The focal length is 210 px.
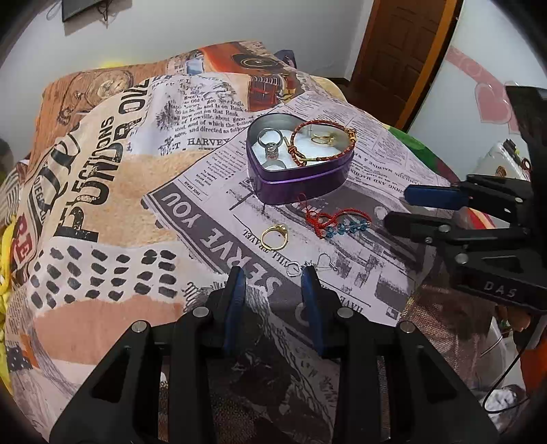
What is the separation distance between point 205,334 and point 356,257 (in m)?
0.110

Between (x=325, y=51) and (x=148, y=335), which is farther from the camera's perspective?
(x=325, y=51)

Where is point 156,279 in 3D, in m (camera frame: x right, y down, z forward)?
(-0.068, 0.035, 0.105)

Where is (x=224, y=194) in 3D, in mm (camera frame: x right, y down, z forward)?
(-42, -22, 171)

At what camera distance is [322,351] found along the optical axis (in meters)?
0.061

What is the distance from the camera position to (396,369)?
0.156ft

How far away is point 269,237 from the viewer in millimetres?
148

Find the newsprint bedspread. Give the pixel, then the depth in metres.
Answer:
[102, 191], 0.129 metres

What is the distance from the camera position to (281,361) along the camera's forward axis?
0.290ft

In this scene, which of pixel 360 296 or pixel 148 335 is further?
pixel 360 296

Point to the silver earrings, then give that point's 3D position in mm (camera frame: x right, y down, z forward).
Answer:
[293,269], at (13, 32, 133)

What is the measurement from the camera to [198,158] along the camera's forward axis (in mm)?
194

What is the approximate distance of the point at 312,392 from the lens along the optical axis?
76 mm

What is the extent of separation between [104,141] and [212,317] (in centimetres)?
26.2

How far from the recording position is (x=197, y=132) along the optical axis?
0.205 metres

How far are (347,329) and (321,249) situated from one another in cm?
8.0

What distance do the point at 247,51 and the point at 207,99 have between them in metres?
0.467

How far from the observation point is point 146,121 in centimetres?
18.7

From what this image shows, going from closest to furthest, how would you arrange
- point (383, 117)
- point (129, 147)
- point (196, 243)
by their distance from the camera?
1. point (196, 243)
2. point (129, 147)
3. point (383, 117)
